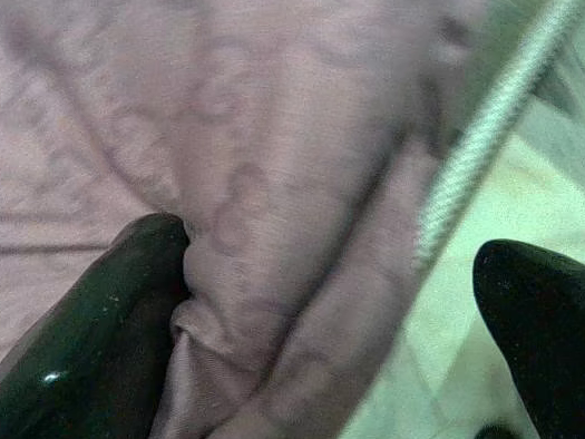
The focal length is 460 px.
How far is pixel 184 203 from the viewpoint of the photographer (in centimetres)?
8.5

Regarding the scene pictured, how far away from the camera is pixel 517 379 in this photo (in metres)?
0.086

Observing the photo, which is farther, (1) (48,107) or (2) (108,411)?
(1) (48,107)

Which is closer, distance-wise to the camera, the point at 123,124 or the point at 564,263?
the point at 564,263

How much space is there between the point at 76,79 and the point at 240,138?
4.5cm

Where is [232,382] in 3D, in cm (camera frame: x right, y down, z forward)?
(-1.1, 2.9, 8.2)

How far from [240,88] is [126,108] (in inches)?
1.15

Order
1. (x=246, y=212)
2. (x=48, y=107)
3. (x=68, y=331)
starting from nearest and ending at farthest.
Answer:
(x=68, y=331) < (x=246, y=212) < (x=48, y=107)

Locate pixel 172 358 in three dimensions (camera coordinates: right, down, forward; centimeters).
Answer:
(-2.1, 2.4, 7.9)

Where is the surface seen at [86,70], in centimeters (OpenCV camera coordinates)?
(-4.5, -3.2, 10.0)

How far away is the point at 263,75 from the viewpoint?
0.273 feet

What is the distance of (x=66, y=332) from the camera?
6.1cm

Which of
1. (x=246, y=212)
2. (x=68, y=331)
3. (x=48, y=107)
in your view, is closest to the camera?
(x=68, y=331)

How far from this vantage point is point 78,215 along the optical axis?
10.7 cm

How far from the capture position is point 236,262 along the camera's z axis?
82 mm

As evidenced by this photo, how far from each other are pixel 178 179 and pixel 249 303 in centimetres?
2.8

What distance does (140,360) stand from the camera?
0.072 meters

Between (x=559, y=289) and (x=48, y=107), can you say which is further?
(x=48, y=107)

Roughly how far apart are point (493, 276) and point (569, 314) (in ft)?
0.091

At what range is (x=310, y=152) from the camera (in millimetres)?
81

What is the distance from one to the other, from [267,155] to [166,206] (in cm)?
3.1

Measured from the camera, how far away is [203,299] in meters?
0.082

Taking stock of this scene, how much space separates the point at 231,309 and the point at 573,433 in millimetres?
58
